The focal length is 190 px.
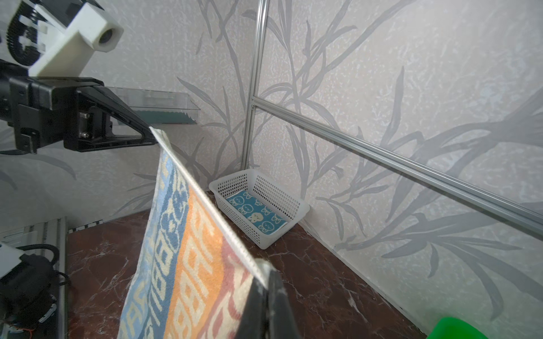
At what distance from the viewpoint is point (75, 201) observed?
662mm

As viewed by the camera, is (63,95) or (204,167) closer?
(63,95)

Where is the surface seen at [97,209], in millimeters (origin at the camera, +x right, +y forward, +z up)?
(-624, 716, -135)

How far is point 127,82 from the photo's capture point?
0.618m

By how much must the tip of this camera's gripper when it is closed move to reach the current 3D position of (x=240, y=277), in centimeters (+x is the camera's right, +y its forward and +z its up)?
(-1.1, 0.5, -0.1)

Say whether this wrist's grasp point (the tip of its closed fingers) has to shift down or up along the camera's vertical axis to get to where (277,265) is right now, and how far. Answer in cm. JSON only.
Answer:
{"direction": "down", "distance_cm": 24.4}

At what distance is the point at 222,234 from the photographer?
11.1cm

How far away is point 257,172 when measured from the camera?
0.916 metres

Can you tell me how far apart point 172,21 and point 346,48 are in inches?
22.23

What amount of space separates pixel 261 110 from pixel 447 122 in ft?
2.182

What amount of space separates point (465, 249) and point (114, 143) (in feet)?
2.434

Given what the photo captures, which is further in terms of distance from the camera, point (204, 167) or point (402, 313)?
point (204, 167)

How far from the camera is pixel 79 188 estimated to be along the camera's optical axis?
654 mm

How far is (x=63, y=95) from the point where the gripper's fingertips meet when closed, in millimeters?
241

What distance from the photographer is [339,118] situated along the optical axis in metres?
0.640

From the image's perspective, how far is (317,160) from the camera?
735 mm

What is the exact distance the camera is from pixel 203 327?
12.5 cm

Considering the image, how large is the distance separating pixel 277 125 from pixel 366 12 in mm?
457

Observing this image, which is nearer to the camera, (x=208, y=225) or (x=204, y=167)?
(x=208, y=225)

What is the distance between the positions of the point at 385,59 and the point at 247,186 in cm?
67.7

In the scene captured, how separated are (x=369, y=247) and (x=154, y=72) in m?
0.918

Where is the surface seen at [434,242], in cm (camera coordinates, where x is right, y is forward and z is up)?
(45.6, 51.0, -18.0)

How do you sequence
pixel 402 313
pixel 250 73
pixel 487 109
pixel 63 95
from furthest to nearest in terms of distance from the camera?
pixel 250 73 > pixel 402 313 > pixel 487 109 > pixel 63 95

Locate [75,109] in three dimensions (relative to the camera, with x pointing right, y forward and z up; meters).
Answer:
(-0.196, 0.197, 0.060)

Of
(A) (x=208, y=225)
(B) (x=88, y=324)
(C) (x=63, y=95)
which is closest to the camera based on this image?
(A) (x=208, y=225)

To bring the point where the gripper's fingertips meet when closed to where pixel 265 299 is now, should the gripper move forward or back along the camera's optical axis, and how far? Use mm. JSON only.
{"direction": "back", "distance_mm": 18}

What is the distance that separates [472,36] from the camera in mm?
396
